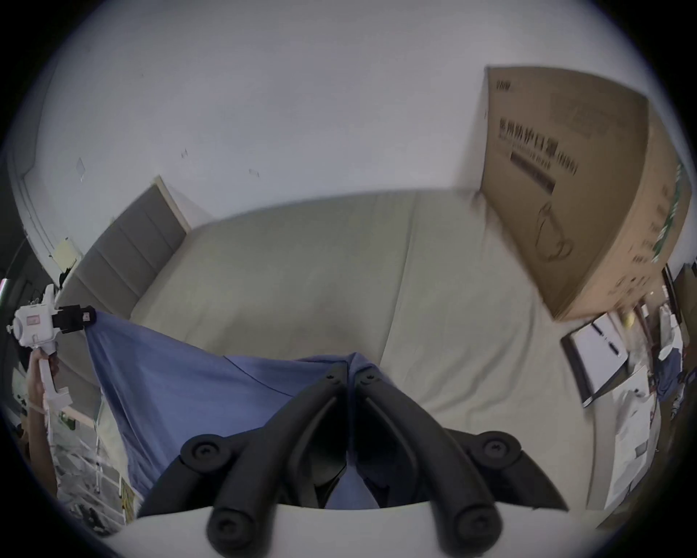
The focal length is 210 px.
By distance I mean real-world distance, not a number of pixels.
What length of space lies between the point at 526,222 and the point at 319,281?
572 millimetres

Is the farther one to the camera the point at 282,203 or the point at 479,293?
the point at 282,203

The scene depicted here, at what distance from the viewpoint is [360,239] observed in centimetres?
56.6

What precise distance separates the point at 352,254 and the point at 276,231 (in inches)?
12.44

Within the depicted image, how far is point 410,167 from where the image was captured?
0.68 metres

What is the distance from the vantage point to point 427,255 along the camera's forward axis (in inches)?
19.03

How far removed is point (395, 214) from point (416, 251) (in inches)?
7.38

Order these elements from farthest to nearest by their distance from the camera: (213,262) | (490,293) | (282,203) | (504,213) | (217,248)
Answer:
(282,203) → (217,248) → (213,262) → (504,213) → (490,293)

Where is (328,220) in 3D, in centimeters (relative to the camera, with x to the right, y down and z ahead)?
(-6.6, -19.6, 66.3)

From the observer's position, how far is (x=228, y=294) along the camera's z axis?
516mm

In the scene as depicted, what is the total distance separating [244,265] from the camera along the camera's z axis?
1.930 feet

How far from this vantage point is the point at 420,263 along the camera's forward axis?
1.546 feet

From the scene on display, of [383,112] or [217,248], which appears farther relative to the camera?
[217,248]

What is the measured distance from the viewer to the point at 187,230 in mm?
936

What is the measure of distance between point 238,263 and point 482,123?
38.22 inches

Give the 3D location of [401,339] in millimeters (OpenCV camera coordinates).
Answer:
(97, 109, 359)

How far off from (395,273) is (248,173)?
0.74m

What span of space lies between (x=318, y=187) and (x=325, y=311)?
562 mm

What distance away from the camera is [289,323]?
1.386ft

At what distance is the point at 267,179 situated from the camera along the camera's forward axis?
2.482 feet

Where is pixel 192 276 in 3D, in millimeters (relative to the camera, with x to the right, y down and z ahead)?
(-573, -11, 620)

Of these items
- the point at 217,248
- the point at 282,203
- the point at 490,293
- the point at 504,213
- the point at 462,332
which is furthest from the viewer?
the point at 282,203

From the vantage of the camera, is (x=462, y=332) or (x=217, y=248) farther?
(x=217, y=248)
